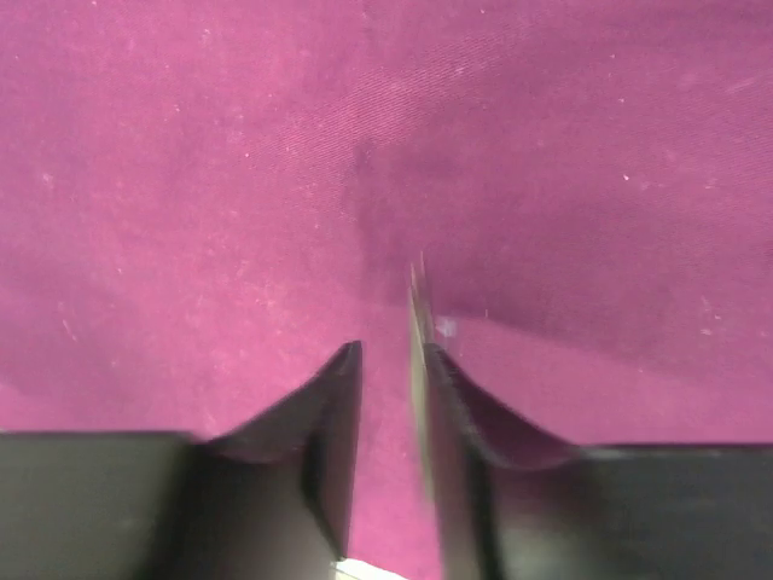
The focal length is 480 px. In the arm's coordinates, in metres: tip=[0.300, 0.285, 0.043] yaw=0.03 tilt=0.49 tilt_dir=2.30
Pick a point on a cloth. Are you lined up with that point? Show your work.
Cloth: pixel (230, 172)
Where the gripper would land: (417, 311)
Error right in the picture ≈ -0.070 m
Error up in the picture ≈ 0.046 m
Picture right, in the arm's axes = (cos(yaw), sin(yaw)) = (cos(0.03), sin(0.03)) = (1.000, 0.030)
Picture up, in the arm's axes = (-sin(yaw), cos(yaw)) = (-0.030, 1.000)
Move = error right × picture right + error up × picture up = -0.070 × (1.000, 0.030) + 0.046 × (-0.030, 1.000) = (-0.071, 0.044) m
Target = tip + move = (0.300, 0.285) + (-0.071, 0.044) = (0.229, 0.329) m
Length of the move = √((-0.071)² + 0.044²) = 0.084 m
Lined up (within 0.02 m)? 0.084 ≥ 0.02, so no
